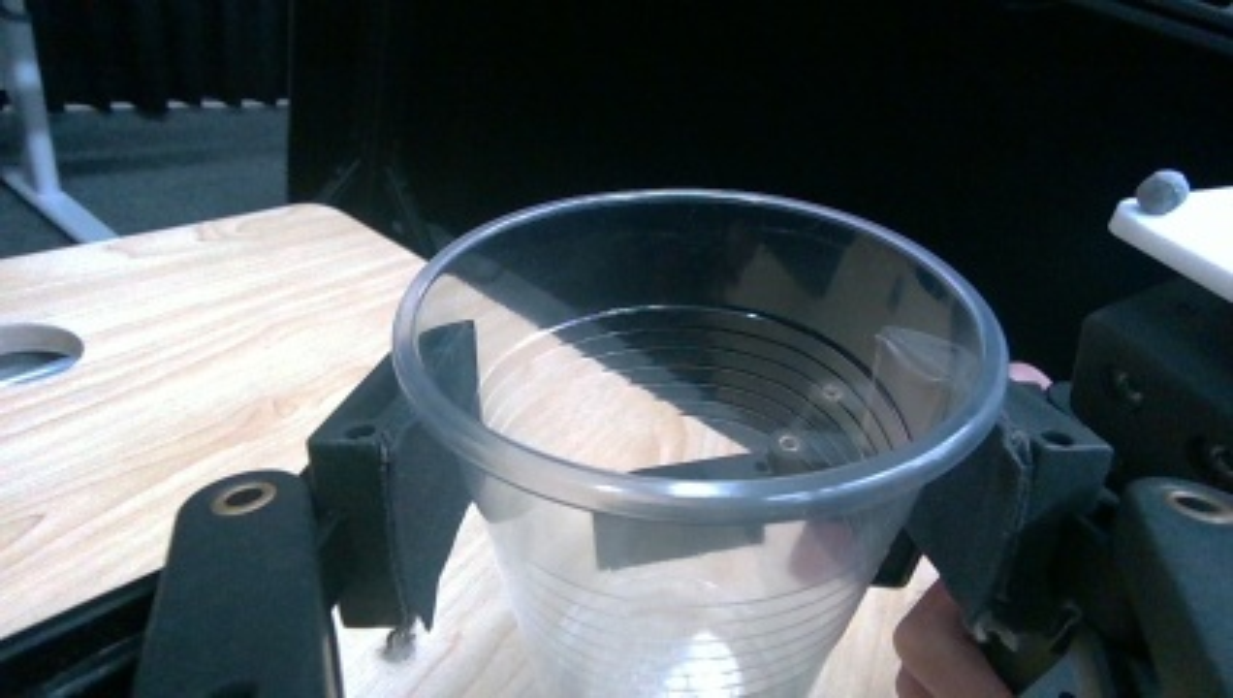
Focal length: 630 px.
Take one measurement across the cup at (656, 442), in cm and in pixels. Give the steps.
Real size ≈ 5.6 cm
Opposite edges: (450, 445), (982, 438)
Apparent size = √((982 − 450)² + (445 − 438)²) = 532 px
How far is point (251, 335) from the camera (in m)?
0.37
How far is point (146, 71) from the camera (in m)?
1.84
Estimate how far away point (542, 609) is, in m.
0.08
